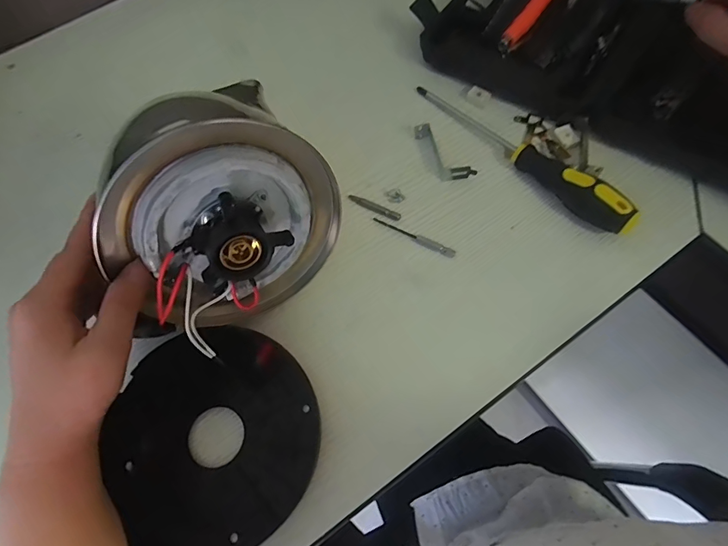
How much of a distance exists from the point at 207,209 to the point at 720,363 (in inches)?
20.21

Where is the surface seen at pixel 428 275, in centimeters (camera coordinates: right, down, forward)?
(5.0, 0.2, 33.5)

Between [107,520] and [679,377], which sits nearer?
[107,520]

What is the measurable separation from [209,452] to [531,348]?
0.758ft

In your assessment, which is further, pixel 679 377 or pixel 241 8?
pixel 679 377

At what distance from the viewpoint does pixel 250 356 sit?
1.002ft

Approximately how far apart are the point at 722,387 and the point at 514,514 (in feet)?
0.871

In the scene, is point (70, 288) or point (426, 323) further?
point (426, 323)

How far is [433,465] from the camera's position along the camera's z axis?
0.537 m

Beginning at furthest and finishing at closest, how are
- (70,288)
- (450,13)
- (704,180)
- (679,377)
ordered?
(679,377) > (450,13) > (704,180) > (70,288)

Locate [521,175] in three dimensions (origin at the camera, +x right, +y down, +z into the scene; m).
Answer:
(0.134, -0.083, 0.367)

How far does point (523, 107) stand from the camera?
1.302 ft

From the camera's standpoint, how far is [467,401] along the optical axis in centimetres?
30.3

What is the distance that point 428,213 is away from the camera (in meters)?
0.360

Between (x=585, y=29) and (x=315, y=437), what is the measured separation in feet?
1.464

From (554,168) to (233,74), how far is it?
0.309 meters

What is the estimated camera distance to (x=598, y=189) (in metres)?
0.325

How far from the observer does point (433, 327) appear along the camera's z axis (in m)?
0.319

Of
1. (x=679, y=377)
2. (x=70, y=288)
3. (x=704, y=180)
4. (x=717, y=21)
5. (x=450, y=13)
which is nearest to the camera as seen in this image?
(x=70, y=288)

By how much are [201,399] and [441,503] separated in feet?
1.019

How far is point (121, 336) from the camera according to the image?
23.5 cm

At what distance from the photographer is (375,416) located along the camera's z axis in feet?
1.000

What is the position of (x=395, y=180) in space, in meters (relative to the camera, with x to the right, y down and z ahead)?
(0.027, -0.081, 0.377)
